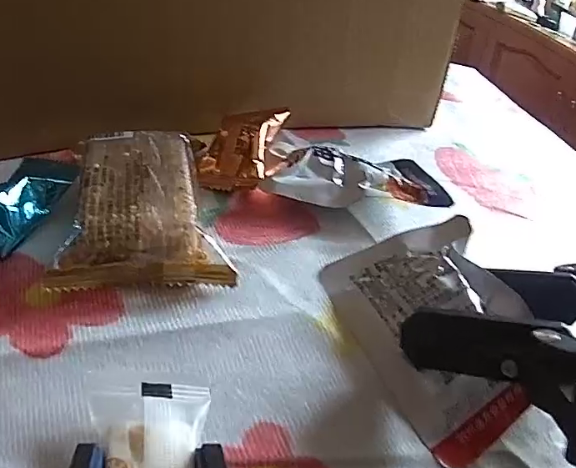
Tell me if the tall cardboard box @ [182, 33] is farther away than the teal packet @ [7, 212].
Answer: yes
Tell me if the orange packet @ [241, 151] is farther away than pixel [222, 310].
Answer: yes
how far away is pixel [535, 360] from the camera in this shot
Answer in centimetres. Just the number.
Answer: 12.1
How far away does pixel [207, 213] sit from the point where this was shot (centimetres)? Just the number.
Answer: 21.4
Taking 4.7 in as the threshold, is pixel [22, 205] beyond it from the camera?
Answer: yes
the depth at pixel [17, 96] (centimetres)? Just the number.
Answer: 21.2
